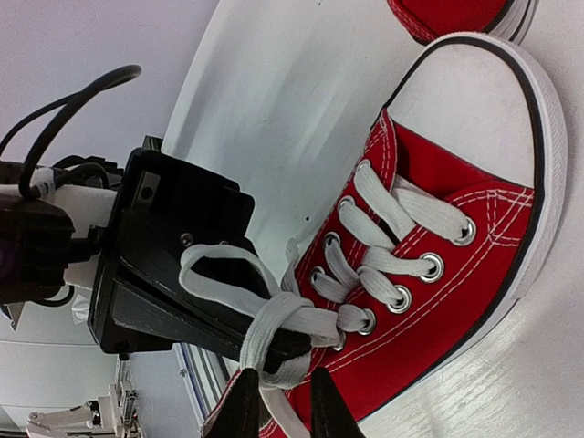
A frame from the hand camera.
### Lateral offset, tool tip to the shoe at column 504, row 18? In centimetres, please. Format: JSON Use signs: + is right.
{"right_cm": 8.8}

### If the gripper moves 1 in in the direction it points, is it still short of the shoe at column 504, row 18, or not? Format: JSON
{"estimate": true}

